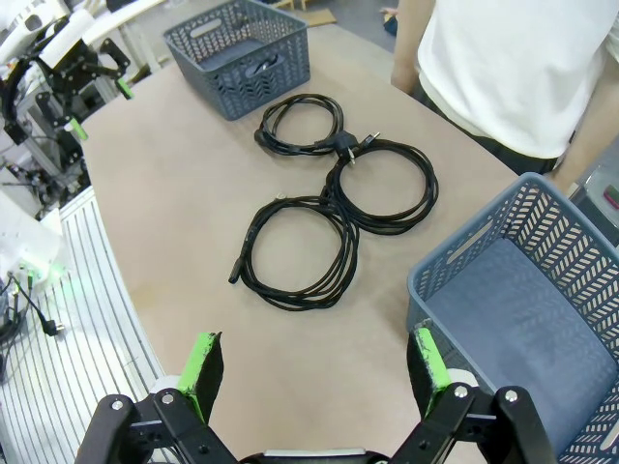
Along the optical axis, the spot at pixel (29, 207) lies beyond the spot at pixel (253, 148) by 1.061 meters.
The distance between the lens and the spot at pixel (471, 237) is 0.363 meters.
The real-world distance between the spot at pixel (471, 237) and the spot at pixel (29, 207) is approximately 2.309 meters.
The spot at pixel (432, 66) sits 0.546 meters from the camera.
